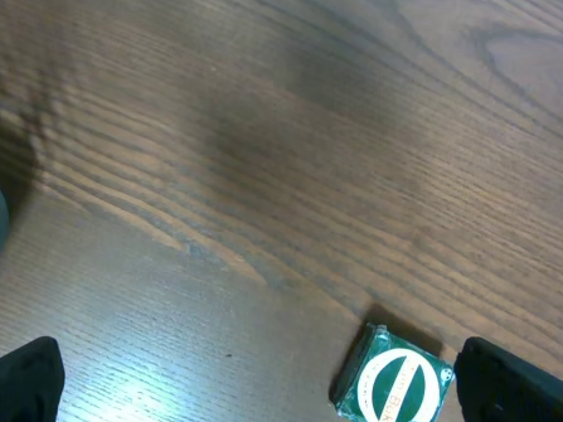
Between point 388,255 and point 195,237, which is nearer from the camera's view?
point 195,237

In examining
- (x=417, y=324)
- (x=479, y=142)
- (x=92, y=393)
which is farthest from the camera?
(x=479, y=142)

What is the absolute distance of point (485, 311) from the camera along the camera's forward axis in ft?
1.036

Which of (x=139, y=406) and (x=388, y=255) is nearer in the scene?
(x=139, y=406)

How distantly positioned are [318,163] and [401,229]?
0.265ft

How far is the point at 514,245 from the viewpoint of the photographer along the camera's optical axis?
328 millimetres

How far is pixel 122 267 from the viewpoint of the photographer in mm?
279

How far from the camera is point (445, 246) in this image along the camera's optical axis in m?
0.319

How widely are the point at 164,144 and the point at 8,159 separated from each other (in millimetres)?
110

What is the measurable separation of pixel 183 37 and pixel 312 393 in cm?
28.1

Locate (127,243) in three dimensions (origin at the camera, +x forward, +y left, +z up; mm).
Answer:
(282, 109, -23)

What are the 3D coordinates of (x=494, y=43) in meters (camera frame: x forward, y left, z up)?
(0.354, -0.178, 0.141)

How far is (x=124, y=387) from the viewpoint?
0.267 meters

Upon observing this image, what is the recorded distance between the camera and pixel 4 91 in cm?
28.5

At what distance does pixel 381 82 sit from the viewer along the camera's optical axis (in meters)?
0.332

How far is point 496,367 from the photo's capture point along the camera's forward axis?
8.1 cm

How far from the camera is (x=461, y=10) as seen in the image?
0.354 metres

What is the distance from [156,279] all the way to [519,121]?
1.029 ft

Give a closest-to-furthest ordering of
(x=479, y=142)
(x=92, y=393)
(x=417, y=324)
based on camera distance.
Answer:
(x=92, y=393), (x=417, y=324), (x=479, y=142)

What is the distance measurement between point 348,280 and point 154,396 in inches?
6.20

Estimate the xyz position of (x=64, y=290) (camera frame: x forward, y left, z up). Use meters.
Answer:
(0.270, 0.149, -0.055)

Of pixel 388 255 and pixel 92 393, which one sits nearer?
pixel 92 393

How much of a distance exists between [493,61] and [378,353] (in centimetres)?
25.8
